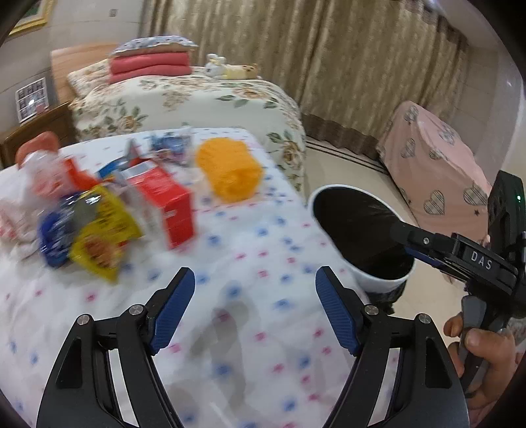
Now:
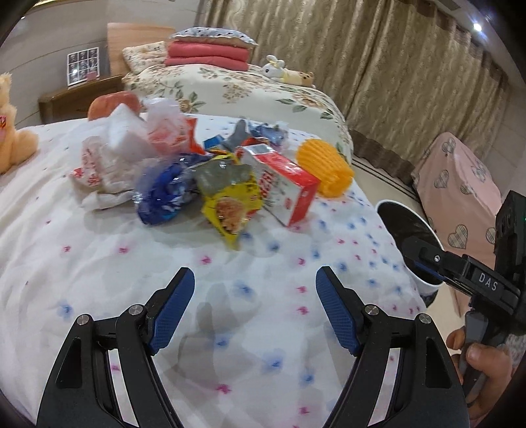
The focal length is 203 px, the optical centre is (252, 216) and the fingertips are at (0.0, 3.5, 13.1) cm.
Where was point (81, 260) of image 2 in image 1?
[16, 305]
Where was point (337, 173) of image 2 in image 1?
[236, 173]
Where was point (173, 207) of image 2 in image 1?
[58, 251]
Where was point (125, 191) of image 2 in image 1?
[34, 240]
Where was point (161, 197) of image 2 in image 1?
[46, 244]
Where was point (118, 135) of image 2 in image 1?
[22, 190]
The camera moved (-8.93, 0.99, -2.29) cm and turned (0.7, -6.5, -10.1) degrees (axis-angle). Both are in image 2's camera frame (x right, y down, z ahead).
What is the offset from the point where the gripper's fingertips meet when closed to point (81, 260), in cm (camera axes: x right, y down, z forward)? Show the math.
Same point in image 1: (16, 305)
Lens distortion: too large to triangulate
Estimated depth ≈ 11.7 cm
Right of the camera ≈ -13.9 cm
Down from the camera ≈ 3.5 cm
From the fingertips = (right, down, depth) - fingertips = (-13.9, 3.5, 11.7) - (0.0, 3.5, 13.1) = (-13.9, 0.0, -1.4) cm
Between the fingers? no
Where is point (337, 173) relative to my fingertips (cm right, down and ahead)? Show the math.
Same point in image 1: (236, 173)
Lens distortion: too large to triangulate
Estimated depth ≈ 22.6 cm
Right of the camera ≈ 10.1 cm
Down from the camera ≈ -5.2 cm
From the fingertips = (right, down, depth) - fingertips = (10.1, -5.2, 22.6) - (0.0, 3.5, 13.1) = (10.1, -8.7, 9.5) cm
Between the fingers? no
